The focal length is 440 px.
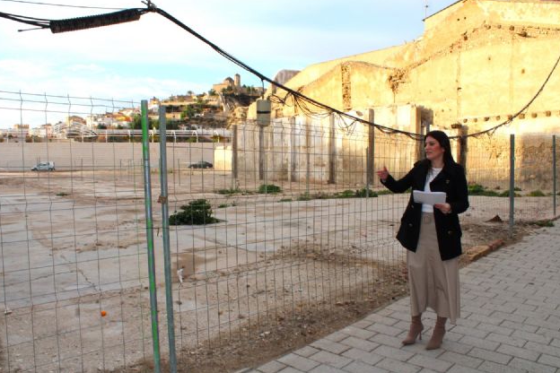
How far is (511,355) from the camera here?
11.9ft

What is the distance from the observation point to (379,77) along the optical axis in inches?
1106

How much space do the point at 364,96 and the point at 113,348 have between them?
27.1 meters

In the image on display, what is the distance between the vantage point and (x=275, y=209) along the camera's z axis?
13.8 metres

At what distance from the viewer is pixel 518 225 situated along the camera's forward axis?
10.1 m

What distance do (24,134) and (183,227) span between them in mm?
7416

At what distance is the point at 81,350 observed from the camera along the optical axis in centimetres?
370

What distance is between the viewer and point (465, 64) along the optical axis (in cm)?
2304

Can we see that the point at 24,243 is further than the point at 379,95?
No

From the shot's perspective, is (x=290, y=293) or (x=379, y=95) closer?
(x=290, y=293)

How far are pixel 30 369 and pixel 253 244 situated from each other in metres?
5.02

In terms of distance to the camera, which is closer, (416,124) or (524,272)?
(524,272)

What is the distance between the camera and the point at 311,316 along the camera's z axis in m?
4.53

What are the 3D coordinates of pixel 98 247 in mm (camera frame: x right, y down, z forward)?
(-3215, 1087, 7754)

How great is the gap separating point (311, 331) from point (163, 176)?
2.20 m

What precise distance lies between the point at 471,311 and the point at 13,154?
491 centimetres

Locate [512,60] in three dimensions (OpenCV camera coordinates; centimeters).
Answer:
(1100, -595, 2082)

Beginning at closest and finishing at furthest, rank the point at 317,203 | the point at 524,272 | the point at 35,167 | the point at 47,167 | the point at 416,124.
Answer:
the point at 47,167 < the point at 35,167 < the point at 524,272 < the point at 317,203 < the point at 416,124

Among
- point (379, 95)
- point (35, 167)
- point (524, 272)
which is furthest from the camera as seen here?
point (379, 95)

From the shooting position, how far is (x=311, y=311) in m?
4.69

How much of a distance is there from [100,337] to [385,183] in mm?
2945

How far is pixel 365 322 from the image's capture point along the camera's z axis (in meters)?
4.36

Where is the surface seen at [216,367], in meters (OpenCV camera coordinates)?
(-0.50, 1.42, 3.44)
